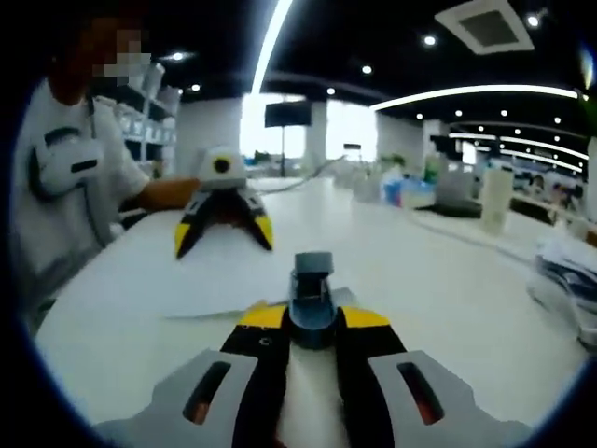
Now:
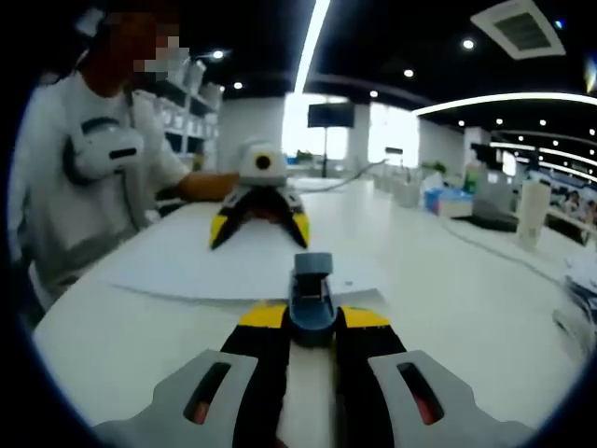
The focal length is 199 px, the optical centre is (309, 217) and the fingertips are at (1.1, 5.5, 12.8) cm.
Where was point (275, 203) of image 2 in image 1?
[236, 206]
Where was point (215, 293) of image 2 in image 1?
[185, 305]
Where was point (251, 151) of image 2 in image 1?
[210, 155]
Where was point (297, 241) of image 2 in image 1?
[261, 244]
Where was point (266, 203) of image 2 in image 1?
[227, 208]
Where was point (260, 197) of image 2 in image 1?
[221, 201]
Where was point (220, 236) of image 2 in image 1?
[184, 245]
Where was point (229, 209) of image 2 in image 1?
[191, 216]
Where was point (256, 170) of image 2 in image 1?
[216, 174]
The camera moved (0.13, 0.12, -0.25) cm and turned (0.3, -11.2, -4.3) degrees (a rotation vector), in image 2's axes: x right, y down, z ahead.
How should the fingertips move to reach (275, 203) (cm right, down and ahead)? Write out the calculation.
In image 1: (236, 206)
Lens distortion: small
Corrected for the turn = (236, 206) rotated by (-0.3, 11.2, 4.3) degrees = (279, 204)
Disparity in x = 279 - 275 = 4 px, too small to triangulate
Depth by eye ≈ 31.4 cm
Right of the camera = (x - centre x) * depth / focal length = (275 - 309) * 31.4 / 199 = -5.4 cm
Down from the camera = (y - centre y) * depth / focal length = (203 - 217) * 31.4 / 199 = -2.2 cm
From the fingertips = (right, down, depth) - fingertips = (-5.4, -2.2, 31.4) - (1.1, 5.5, 12.8) = (-6.5, -7.7, 18.6) cm
Between the fingers? no
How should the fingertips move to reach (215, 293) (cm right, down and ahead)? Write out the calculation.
In image 1: (185, 305)
Lens distortion: too large to triangulate
Depth by eye ≈ 14.3 cm
Right of the camera ≈ -7.8 cm
Down from the camera ≈ 6.3 cm
From the fingertips = (right, down, depth) - fingertips = (-7.8, 6.3, 14.3) - (1.1, 5.5, 12.8) = (-8.9, 0.8, 1.5) cm
Between the fingers? no
